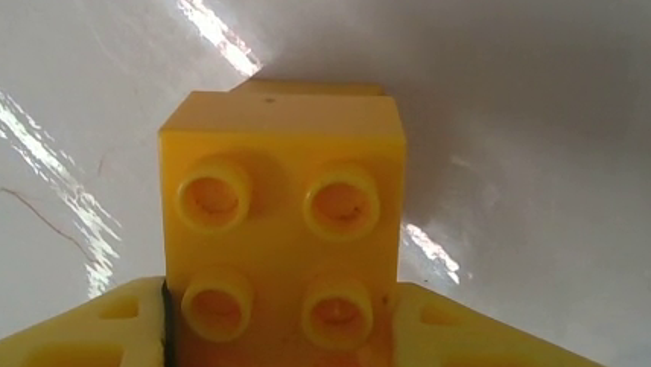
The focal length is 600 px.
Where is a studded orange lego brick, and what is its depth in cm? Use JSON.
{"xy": [283, 183], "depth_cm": 7.6}
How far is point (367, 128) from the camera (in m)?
0.078
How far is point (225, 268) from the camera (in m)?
0.079
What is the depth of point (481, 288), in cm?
13.3
